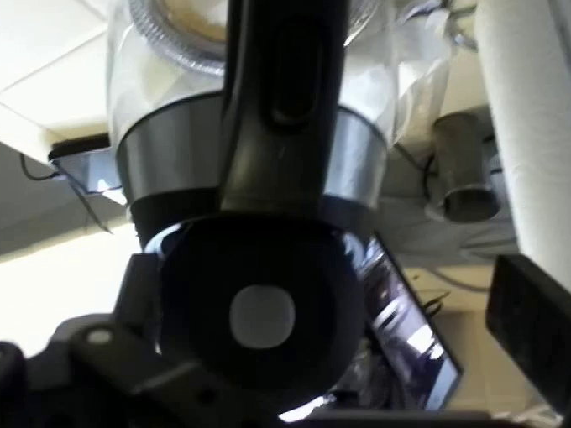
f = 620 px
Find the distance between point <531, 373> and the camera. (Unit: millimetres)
~148 millimetres
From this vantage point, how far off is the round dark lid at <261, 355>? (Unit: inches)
~10.1 inches
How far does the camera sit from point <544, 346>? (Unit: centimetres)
~14.3 centimetres
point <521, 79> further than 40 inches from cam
no
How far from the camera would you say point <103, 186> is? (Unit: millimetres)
~593 millimetres
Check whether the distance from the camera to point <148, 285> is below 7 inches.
yes
